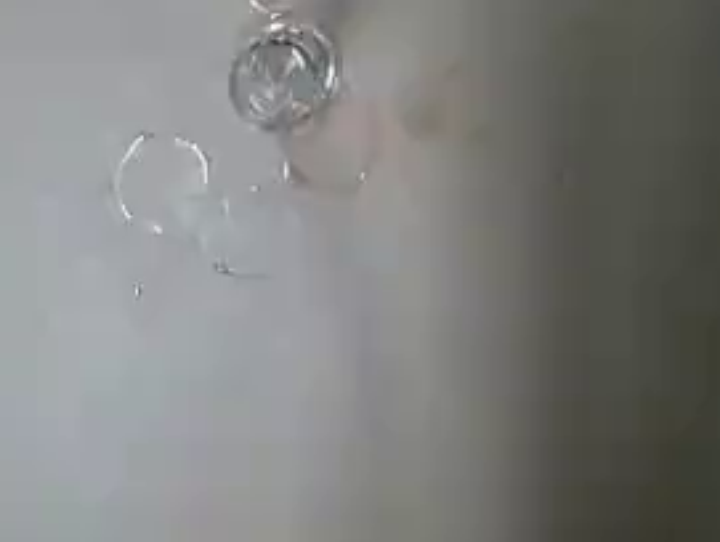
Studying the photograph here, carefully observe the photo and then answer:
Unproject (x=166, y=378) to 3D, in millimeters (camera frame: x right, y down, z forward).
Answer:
(-117, 65, 611)

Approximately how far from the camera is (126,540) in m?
0.633

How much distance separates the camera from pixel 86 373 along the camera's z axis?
23.94 inches

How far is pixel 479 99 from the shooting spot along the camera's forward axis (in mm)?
586

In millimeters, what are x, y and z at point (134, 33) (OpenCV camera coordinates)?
(-126, -133, 566)

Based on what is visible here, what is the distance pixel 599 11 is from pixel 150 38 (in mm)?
247

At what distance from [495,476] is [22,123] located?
0.350 m

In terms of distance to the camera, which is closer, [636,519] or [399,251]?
[399,251]

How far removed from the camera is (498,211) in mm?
600

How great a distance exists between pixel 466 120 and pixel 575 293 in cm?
12.0

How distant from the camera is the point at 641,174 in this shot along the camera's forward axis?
600 millimetres

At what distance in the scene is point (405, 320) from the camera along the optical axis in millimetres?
612

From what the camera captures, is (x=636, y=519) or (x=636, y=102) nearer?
(x=636, y=102)

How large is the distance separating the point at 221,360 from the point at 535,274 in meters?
0.190

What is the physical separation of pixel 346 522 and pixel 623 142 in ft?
0.912

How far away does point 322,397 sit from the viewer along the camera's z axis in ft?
2.031

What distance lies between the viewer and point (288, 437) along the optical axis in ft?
2.045

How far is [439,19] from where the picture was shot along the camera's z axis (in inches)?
22.63

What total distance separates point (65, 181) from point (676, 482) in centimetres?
40.6

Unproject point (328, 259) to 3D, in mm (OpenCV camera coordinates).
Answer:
(-20, -7, 601)

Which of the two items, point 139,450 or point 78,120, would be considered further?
point 139,450
